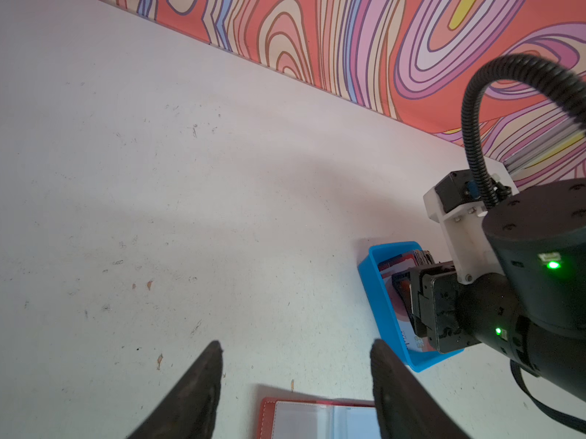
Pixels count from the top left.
the point at (504, 293) depth from viewpoint (m):
0.19
the point at (553, 351) depth value (m):
0.15
distance from camera to the point at (240, 407) (m):
0.22
the point at (490, 278)–the point at (504, 293) distance (m):
0.02
d(the point at (553, 351), the point at (303, 263)) (m):
0.22
range the point at (240, 407) to the point at (188, 87) (m):
0.39
